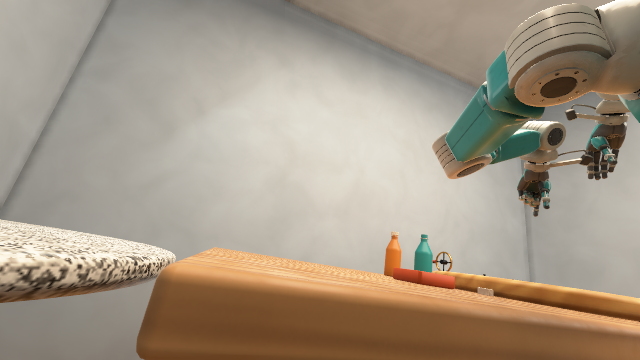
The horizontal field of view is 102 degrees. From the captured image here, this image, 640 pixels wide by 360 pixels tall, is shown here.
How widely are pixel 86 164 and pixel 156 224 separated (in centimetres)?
48.7

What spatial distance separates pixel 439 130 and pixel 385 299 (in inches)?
97.43

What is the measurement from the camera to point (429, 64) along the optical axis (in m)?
2.520

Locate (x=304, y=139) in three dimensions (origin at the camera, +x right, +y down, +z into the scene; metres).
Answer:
(-0.113, -0.296, 1.895)

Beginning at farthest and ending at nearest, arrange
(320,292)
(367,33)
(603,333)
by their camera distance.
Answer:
1. (367,33)
2. (603,333)
3. (320,292)

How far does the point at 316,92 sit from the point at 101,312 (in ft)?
6.114

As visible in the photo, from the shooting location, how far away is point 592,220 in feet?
6.723

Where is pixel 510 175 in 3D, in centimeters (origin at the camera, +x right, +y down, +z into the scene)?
(190.3, -4.5, 258.8)

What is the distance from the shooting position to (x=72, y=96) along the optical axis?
145.9cm

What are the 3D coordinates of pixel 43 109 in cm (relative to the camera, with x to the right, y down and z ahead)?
(-144.0, -36.7, 134.9)

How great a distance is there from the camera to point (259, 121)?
1.808m

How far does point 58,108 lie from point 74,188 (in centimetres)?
46.3

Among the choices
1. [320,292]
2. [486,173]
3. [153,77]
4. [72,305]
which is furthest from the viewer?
[486,173]

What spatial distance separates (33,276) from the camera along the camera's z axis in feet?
0.738

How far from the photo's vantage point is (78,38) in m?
1.461

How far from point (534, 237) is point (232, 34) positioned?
122.71 inches

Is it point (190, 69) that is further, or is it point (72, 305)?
point (190, 69)

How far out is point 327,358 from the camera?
19.1cm

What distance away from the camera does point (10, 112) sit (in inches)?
46.18

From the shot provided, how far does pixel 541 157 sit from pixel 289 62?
1.839 m

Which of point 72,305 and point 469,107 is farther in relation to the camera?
point 72,305

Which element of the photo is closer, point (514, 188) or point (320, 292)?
point (320, 292)

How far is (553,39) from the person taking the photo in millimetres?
261
